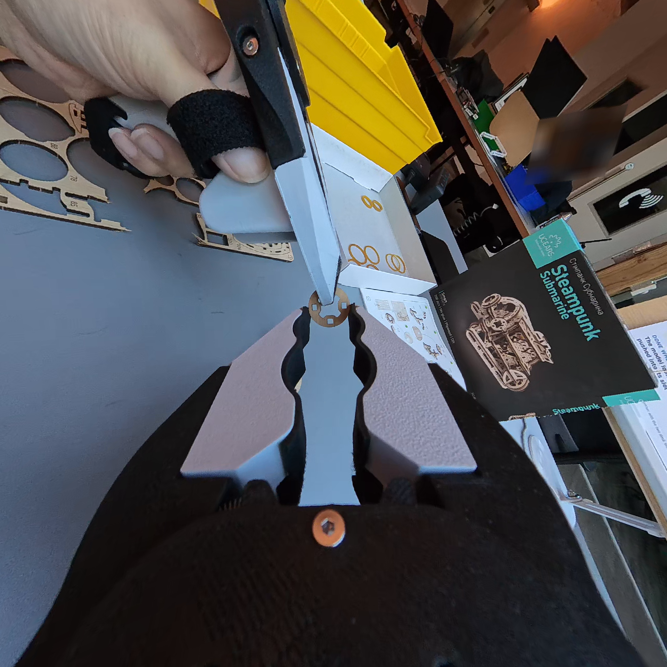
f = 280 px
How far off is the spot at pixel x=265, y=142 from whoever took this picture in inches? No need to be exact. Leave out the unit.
4
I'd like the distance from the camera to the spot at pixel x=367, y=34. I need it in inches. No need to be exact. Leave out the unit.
17
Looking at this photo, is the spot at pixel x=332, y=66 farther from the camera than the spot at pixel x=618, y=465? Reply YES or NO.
NO
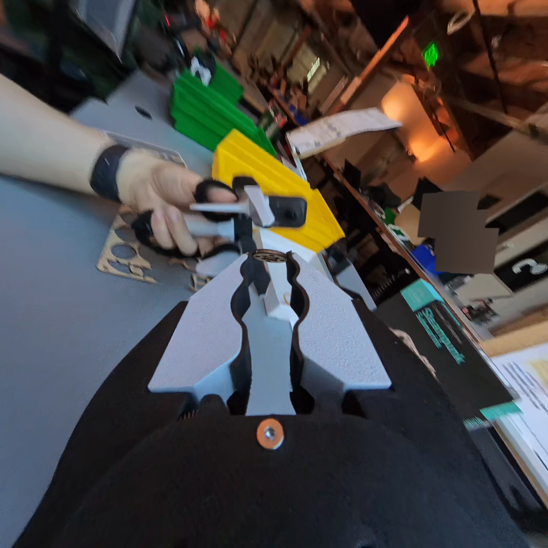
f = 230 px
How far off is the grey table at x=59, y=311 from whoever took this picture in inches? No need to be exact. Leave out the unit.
8
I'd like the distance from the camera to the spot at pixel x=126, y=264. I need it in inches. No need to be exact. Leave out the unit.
10
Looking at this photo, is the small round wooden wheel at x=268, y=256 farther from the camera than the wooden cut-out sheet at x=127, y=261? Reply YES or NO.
NO
